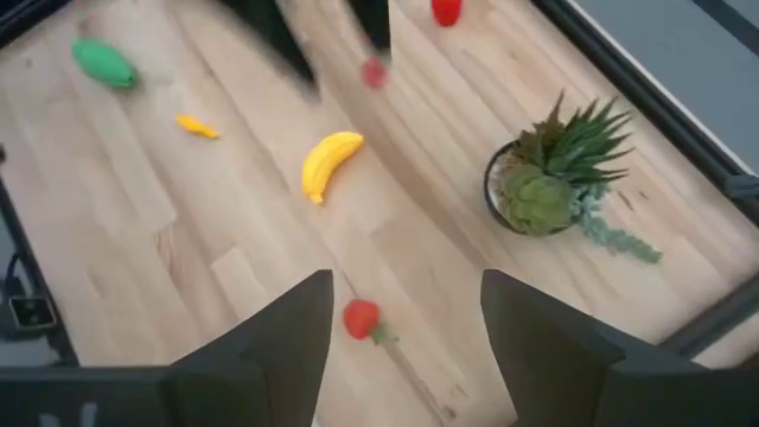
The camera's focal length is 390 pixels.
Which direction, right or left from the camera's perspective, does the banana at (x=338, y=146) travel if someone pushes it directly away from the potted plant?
Left.
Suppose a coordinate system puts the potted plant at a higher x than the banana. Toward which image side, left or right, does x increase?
Right.
